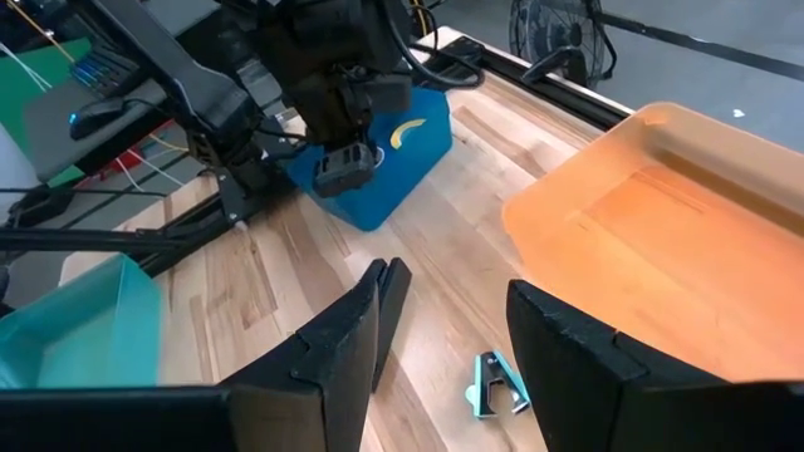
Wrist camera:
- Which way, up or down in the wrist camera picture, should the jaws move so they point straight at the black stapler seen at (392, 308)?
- down
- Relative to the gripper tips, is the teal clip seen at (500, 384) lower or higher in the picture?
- lower
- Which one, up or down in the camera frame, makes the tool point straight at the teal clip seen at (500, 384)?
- down
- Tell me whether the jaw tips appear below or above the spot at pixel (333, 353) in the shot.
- above
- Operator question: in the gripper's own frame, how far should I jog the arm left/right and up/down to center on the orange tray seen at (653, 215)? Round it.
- right by 21cm / down by 6cm
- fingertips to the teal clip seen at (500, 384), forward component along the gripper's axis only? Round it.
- approximately 16cm
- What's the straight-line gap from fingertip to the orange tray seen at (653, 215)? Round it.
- approximately 33cm
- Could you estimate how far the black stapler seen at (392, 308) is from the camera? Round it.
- approximately 38cm
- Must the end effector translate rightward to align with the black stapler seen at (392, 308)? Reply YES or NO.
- NO
